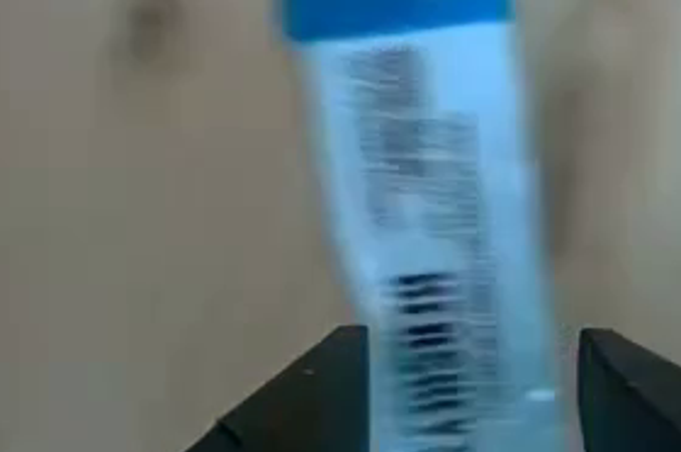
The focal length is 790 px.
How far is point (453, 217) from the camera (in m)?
0.12
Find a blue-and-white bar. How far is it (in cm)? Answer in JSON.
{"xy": [436, 241], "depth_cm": 11.8}
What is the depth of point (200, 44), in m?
0.12
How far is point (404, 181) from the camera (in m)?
0.12
